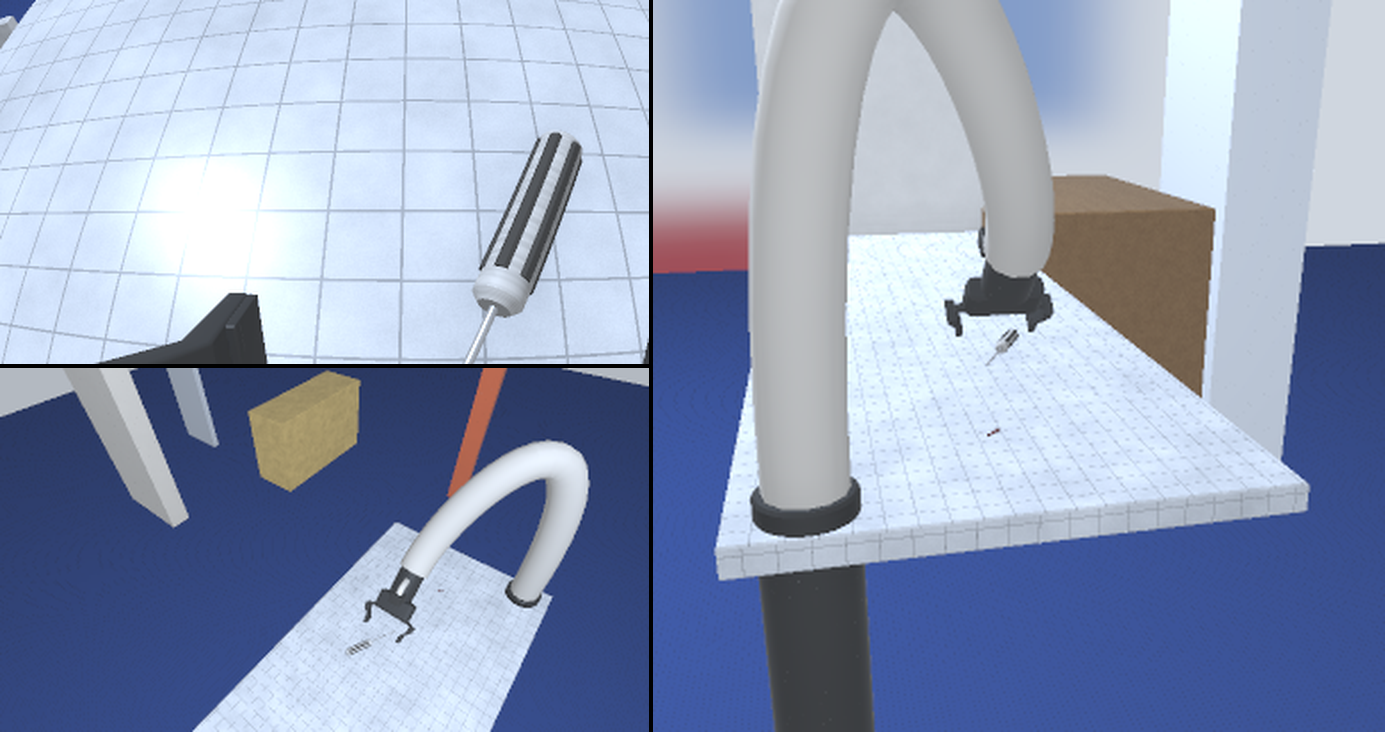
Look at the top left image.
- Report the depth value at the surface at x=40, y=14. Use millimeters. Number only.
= 314
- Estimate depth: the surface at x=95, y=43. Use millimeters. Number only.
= 270
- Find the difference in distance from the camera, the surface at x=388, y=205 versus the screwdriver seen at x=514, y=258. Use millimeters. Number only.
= 38
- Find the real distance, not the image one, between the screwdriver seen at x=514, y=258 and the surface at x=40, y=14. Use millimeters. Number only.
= 362
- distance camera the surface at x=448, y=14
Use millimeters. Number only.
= 229
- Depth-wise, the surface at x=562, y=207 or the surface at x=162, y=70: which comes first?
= surface at x=562, y=207
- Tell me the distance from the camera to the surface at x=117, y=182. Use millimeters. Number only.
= 202
